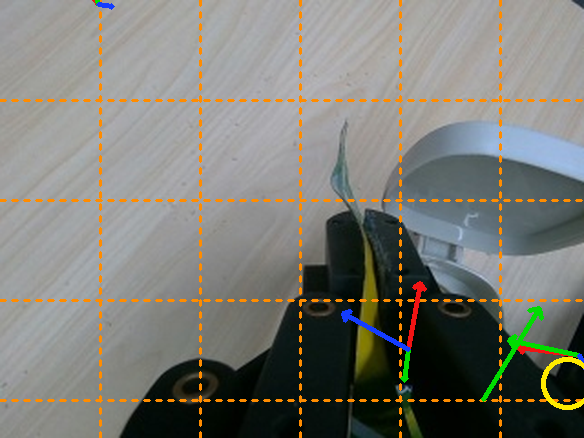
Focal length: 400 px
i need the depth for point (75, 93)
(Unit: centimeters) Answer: 29.7
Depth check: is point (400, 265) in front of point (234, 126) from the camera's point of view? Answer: Yes.
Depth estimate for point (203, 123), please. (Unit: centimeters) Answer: 29.7
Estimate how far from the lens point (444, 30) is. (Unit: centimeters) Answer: 33.1
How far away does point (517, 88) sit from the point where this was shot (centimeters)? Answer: 32.2
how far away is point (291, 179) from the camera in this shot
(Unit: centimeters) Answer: 29.0
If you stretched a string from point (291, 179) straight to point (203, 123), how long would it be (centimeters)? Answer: 7.7
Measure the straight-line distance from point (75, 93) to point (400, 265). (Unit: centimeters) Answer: 29.5
